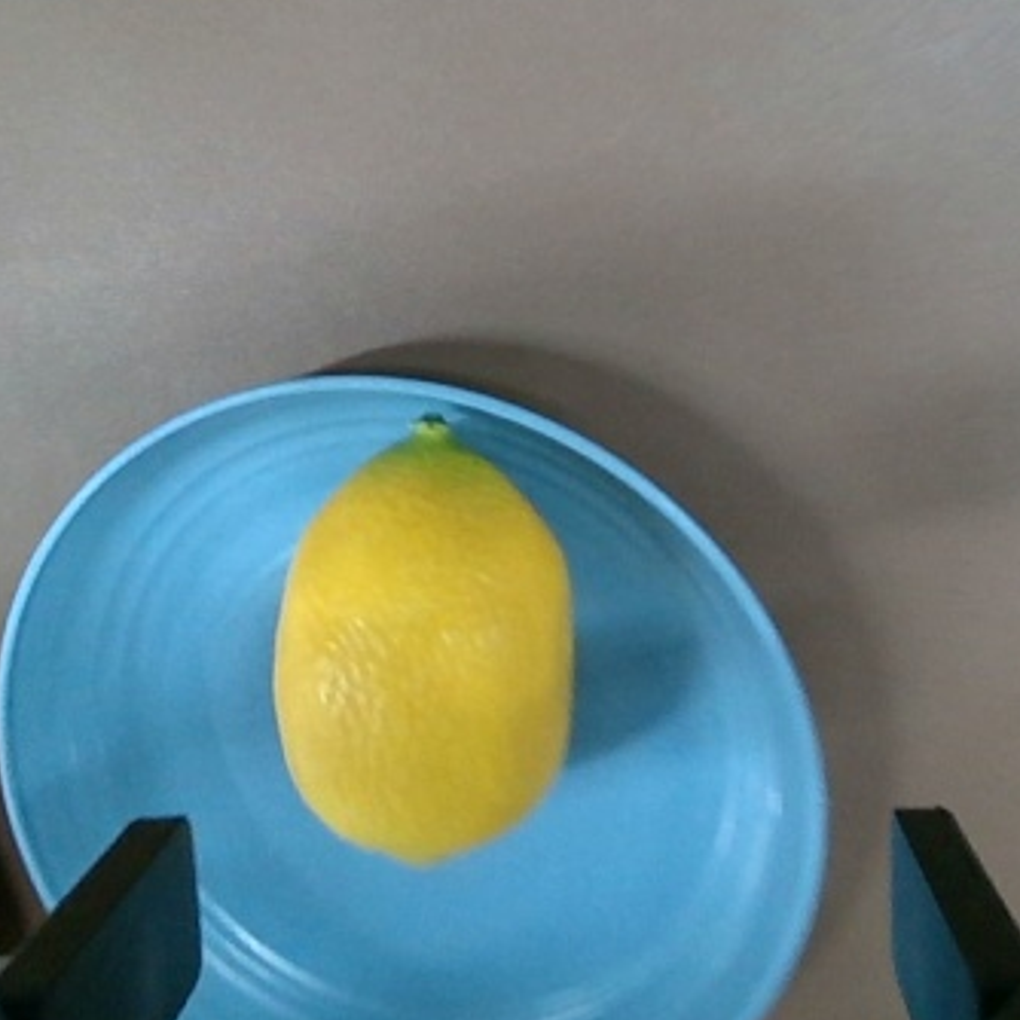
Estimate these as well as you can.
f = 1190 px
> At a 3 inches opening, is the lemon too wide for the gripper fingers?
No
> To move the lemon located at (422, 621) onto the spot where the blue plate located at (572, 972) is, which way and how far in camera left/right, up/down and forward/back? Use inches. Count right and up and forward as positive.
1.0, -4.1, 2.7
